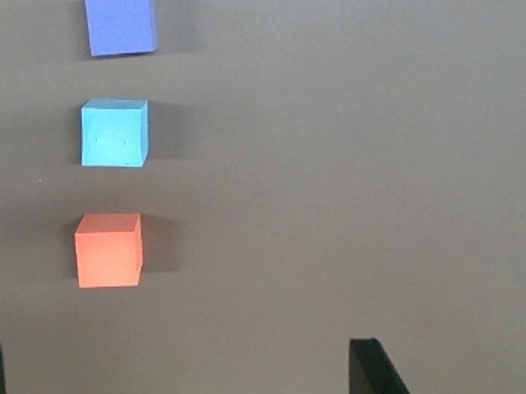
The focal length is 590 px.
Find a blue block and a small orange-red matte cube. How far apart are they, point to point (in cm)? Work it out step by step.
Blue block: pixel (112, 123), depth ≈ 57.4 cm
Small orange-red matte cube: pixel (106, 237), depth ≈ 59.9 cm
Offset across the image ≈ 11.6 cm
Depth offset = 59.9 − 57.4 = 2.5 cm
Distance = √(offset across the image² + depth offset²) = √(11.6² + 2.5²) = 11.9 cm
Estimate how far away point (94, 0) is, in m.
0.555
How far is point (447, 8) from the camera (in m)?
0.607
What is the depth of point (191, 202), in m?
0.650
